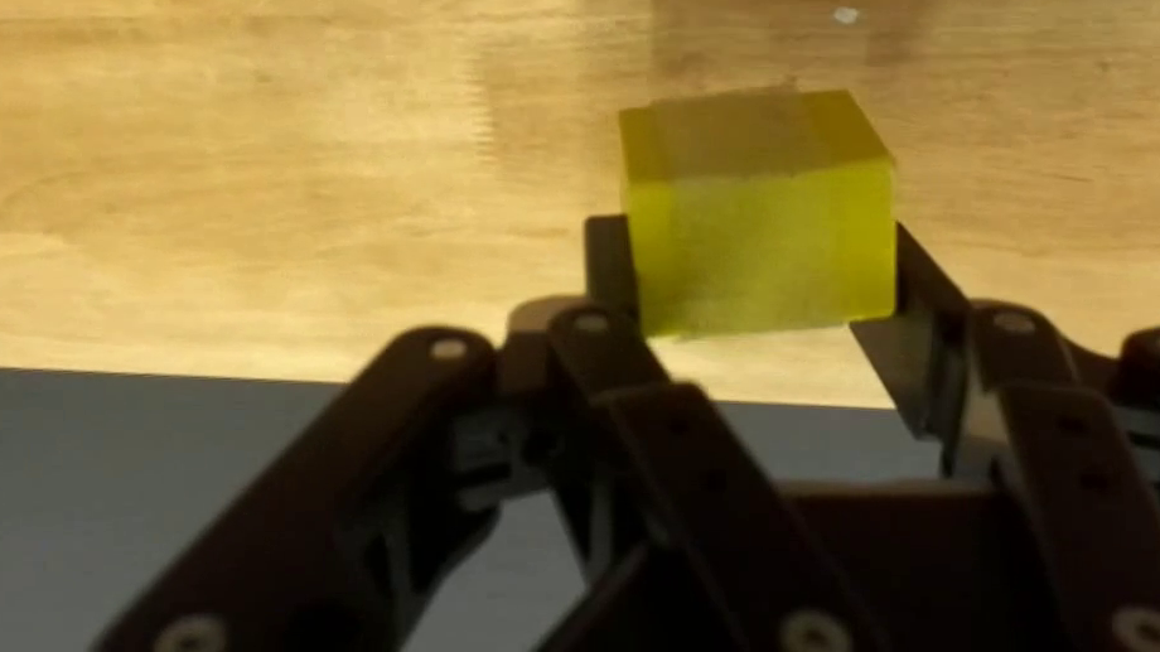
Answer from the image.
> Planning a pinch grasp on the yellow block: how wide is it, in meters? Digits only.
0.041
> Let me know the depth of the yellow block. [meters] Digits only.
0.144
